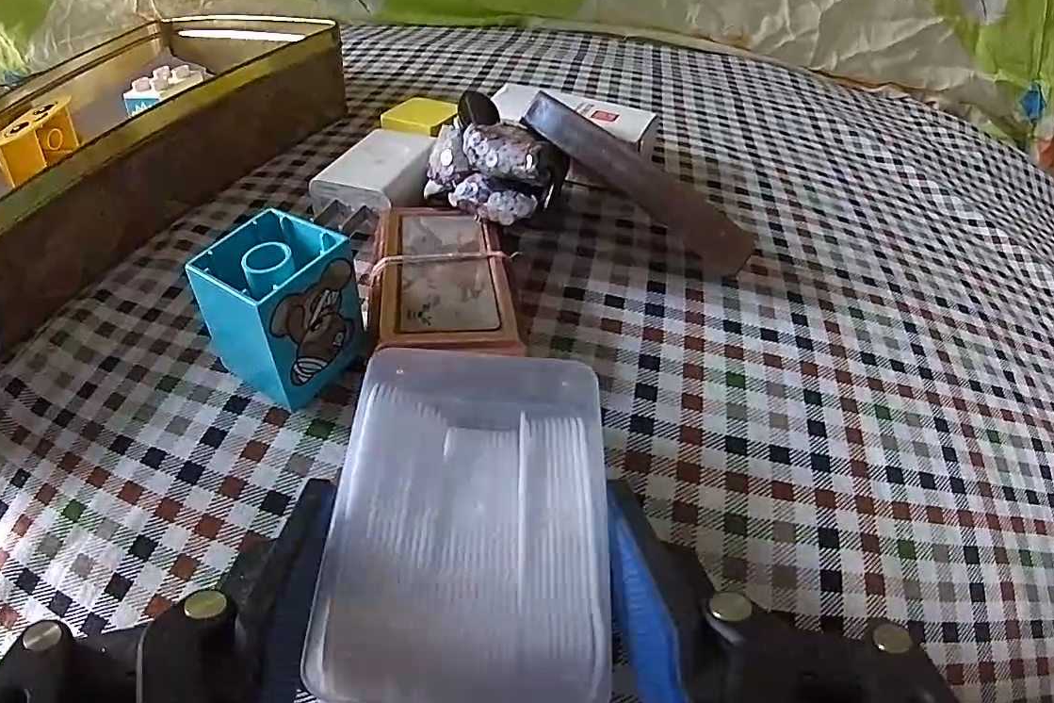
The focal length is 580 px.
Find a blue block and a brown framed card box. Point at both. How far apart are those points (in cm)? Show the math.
Blue block: pixel (283, 302), depth ≈ 12.9 cm
Brown framed card box: pixel (448, 284), depth ≈ 16.6 cm
Gap across the image ≈ 3.8 cm
Depth gap = 16.6 - 12.9 = 3.7 cm
Distance = √(gap across the image² + depth gap²) = √(3.8² + 3.7²) = 5.3 cm
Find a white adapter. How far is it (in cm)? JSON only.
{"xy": [368, 175], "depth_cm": 20.7}
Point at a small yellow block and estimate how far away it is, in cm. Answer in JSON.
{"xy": [420, 116], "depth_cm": 24.0}
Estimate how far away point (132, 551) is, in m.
0.121
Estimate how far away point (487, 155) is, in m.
0.174
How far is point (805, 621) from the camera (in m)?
0.105
